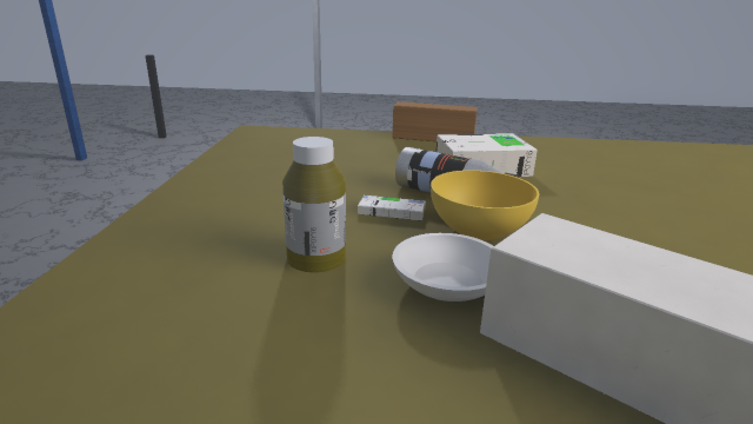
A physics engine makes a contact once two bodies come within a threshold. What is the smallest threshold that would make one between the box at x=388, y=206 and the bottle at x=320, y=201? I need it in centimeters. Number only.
6.9

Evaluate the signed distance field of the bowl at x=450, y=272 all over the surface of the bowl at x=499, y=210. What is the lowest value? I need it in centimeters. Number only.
1.6

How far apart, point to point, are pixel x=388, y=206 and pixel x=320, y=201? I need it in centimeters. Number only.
13.2

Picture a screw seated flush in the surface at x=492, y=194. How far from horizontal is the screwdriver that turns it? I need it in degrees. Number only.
30

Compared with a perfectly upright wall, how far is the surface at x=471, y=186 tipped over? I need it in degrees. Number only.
20

